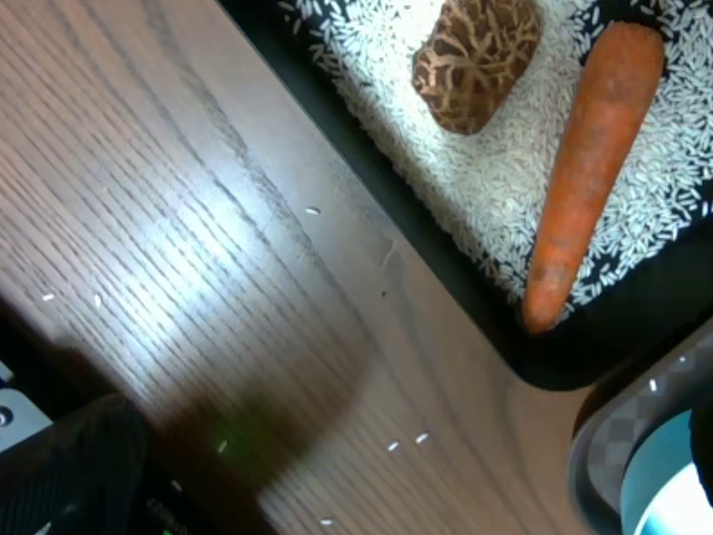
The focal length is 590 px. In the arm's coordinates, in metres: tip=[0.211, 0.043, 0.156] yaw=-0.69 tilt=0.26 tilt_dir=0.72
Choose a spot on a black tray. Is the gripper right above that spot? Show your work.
Black tray: at (623, 330)
Going straight down, the gripper lands at: (401, 220)
Offset right in the picture: about 0.100 m
Offset up in the picture: about -0.049 m
Picture right, in the arm's axes = (cos(yaw), sin(yaw)) = (cos(-0.69), sin(-0.69)) = (0.771, -0.637)
Picture up, in the arm's axes = (-sin(yaw), cos(yaw)) = (0.637, 0.771)
Move = offset right * picture right + offset up * picture up = 0.100 * (0.771, -0.637) + (-0.049) * (0.637, 0.771) = (0.046, -0.101) m
New position = tip + move = (0.211, 0.043) + (0.046, -0.101) = (0.257, -0.058) m
Distance to move = sqrt(0.046^2 + (-0.101)^2) = 0.111 m
Lined up (within 0.02 m)? 0.111 >= 0.02, so no
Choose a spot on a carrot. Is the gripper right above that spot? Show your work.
Carrot: at (623, 63)
Going straight down, the gripper lands at: (401, 220)
Offset right in the picture: about 0.084 m
Offset up in the picture: about 0.065 m
Picture right, in the arm's axes = (cos(yaw), sin(yaw)) = (cos(-0.69), sin(-0.69)) = (0.771, -0.637)
Picture up, in the arm's axes = (-sin(yaw), cos(yaw)) = (0.637, 0.771)
Move = offset right * picture right + offset up * picture up = 0.084 * (0.771, -0.637) + 0.065 * (0.637, 0.771) = (0.106, -0.003) m
New position = tip + move = (0.211, 0.043) + (0.106, -0.003) = (0.317, 0.040) m
Distance to move = sqrt(0.106^2 + (-0.003)^2) = 0.106 m
Lined up (within 0.02 m)? 0.106 >= 0.02, so no
